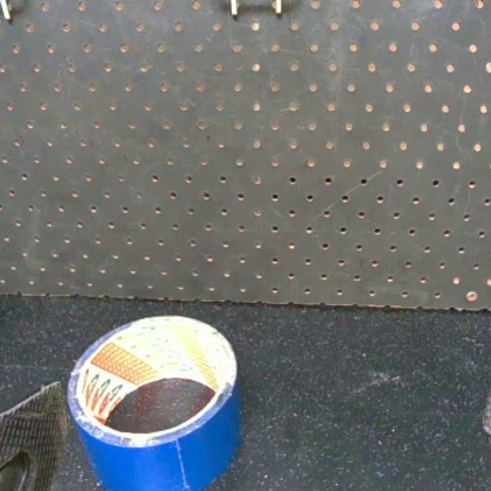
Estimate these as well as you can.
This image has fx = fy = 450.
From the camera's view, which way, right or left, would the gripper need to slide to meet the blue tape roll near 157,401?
left
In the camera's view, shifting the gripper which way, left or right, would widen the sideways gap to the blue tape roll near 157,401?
right
